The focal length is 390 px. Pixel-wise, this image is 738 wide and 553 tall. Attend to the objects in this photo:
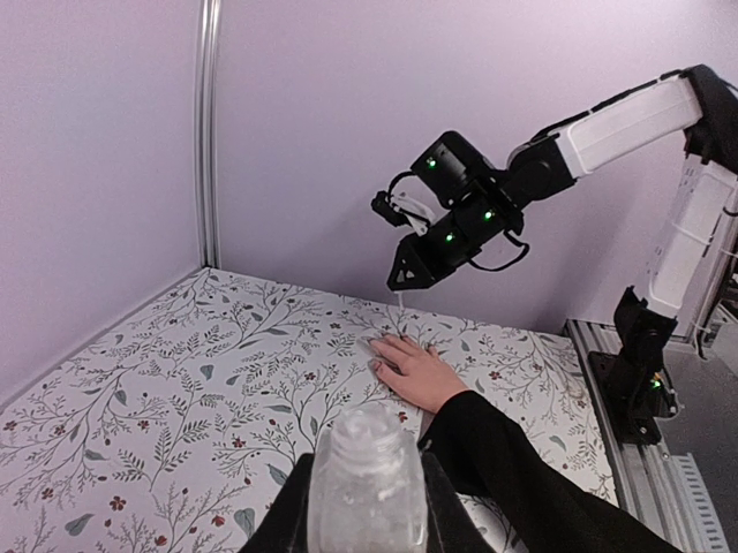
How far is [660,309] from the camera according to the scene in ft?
1.25

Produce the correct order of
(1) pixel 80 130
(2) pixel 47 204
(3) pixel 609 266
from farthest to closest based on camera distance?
1. (3) pixel 609 266
2. (1) pixel 80 130
3. (2) pixel 47 204

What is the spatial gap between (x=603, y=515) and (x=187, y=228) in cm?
79.5

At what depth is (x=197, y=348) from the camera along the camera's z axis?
0.51 m

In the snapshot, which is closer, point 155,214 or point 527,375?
point 527,375

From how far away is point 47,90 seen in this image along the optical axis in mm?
349

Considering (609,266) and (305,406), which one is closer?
(305,406)

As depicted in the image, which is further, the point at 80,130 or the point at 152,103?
the point at 152,103

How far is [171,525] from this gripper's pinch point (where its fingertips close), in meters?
0.29

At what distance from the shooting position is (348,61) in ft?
1.97

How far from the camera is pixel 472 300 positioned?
2.337 feet

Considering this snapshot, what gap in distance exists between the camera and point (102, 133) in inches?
18.24

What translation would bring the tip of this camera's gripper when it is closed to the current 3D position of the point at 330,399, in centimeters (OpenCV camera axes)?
(-4.2, 10.0, 35.5)

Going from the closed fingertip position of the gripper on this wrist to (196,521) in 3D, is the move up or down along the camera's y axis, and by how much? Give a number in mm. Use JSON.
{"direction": "down", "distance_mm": 167}

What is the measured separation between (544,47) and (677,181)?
330 millimetres

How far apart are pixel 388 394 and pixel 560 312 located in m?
0.41

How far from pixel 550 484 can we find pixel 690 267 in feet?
0.98

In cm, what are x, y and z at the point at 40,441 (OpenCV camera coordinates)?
(-35.8, 18.9, 30.2)

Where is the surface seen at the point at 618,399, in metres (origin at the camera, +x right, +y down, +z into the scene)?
(0.345, 0.174, 0.440)

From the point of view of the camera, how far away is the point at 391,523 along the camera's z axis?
0.210 ft

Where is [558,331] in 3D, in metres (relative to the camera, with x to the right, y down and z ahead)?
(0.373, 0.116, 0.691)

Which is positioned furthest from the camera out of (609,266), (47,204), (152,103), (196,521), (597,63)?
(609,266)

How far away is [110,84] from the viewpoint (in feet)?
1.47

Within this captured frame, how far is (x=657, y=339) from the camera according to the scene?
0.39m

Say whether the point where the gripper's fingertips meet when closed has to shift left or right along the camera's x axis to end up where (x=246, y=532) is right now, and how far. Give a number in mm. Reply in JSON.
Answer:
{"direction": "left", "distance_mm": 102}

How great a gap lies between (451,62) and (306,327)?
480mm

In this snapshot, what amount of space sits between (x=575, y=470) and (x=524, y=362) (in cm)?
20.8
